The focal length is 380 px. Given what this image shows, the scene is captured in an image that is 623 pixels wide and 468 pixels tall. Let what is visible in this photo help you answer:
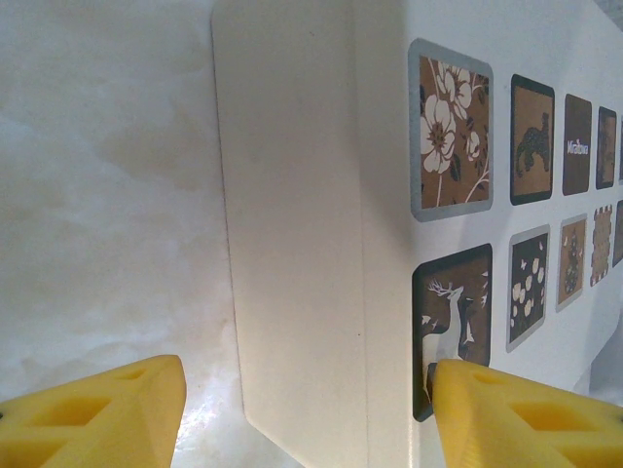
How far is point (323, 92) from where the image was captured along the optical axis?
3.73 inches

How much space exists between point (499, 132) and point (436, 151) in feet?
0.114

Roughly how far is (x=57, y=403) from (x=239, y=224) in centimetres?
7.9

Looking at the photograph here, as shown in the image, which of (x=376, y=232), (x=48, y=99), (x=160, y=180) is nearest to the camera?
(x=376, y=232)

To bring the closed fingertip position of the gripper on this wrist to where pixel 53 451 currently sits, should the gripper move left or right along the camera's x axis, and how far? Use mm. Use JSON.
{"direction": "left", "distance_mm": 40}

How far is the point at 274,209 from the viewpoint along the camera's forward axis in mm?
117

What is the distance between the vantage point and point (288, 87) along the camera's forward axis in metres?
0.105

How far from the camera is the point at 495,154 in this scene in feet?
0.351

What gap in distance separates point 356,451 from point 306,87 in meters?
0.097

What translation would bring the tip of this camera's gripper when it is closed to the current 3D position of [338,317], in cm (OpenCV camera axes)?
(0.8, -1.4, 0.6)

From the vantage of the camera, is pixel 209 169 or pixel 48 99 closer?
pixel 48 99

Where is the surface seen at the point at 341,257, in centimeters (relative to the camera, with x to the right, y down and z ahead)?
(0.9, 0.5, 9.6)

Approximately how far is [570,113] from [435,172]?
10.6 centimetres

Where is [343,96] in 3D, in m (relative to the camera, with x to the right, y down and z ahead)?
(0.009, -0.033, 0.090)

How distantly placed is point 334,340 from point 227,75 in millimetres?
95

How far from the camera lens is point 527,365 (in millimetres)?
135

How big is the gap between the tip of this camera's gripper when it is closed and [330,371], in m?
0.013

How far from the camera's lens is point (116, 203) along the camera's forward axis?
121 millimetres

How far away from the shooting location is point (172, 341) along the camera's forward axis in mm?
137

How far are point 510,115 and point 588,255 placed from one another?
116 millimetres

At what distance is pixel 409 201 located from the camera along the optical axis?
0.081m

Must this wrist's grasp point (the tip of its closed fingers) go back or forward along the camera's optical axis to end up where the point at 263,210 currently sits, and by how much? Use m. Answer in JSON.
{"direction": "forward", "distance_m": 0.029}

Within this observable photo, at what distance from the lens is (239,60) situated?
12.3 centimetres

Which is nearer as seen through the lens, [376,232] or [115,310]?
[376,232]

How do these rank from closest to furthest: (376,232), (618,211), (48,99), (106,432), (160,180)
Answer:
(106,432)
(376,232)
(48,99)
(160,180)
(618,211)

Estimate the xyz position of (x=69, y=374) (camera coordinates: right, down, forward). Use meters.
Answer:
(-0.072, 0.042, 0.116)

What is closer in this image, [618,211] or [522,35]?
[522,35]
